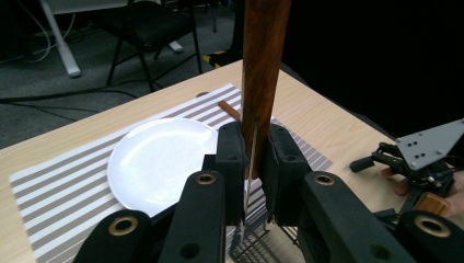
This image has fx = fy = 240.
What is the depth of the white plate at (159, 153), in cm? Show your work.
Real size ≈ 18.7 cm
Edge pixels: (123, 204), (188, 119)
Size in the image = √((188 - 123)² + (204 - 119)²) = 107 px
Distance from the camera = focal length · real size / size in the image = 240 · 18.7 / 107 = 41.9 cm
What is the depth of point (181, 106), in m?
0.513
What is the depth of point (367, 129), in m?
0.528
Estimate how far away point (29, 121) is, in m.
1.250
